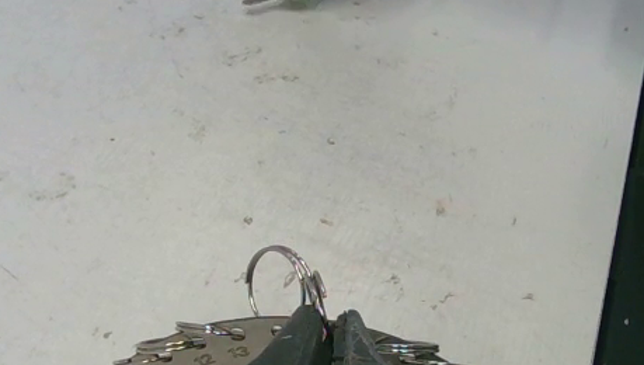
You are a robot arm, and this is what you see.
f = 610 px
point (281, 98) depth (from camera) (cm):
40.5
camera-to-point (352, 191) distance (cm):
35.4
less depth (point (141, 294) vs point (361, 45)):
point (141, 294)
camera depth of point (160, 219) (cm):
33.7
